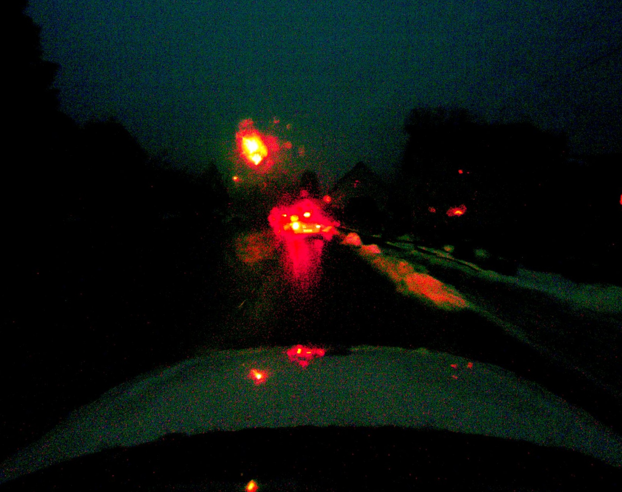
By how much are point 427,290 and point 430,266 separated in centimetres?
421

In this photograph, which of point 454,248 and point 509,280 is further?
point 454,248

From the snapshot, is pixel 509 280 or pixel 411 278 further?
pixel 509 280

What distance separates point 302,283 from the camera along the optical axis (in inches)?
312

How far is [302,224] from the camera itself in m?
20.1

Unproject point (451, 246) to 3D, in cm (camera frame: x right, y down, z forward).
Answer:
(458, 0, 1157)

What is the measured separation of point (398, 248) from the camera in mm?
14725

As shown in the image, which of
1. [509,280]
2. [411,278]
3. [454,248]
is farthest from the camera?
[454,248]

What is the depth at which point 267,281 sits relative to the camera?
7995 millimetres

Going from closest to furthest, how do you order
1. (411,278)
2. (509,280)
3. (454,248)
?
(411,278), (509,280), (454,248)

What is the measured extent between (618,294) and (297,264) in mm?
6989

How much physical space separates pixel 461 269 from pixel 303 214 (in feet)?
40.6

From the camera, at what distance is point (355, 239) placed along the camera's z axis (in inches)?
669

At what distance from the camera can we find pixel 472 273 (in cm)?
846

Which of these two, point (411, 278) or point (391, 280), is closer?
point (411, 278)

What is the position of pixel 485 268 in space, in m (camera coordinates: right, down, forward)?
(4.22, 0.53, 8.62)

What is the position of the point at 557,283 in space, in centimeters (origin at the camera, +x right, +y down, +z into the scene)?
(533, 79, 772)

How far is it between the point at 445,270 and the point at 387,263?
1463 millimetres

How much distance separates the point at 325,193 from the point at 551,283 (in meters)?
32.6

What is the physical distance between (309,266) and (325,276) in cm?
175

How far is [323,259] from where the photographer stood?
11.5 meters

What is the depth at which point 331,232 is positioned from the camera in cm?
2396

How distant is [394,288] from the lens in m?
7.30
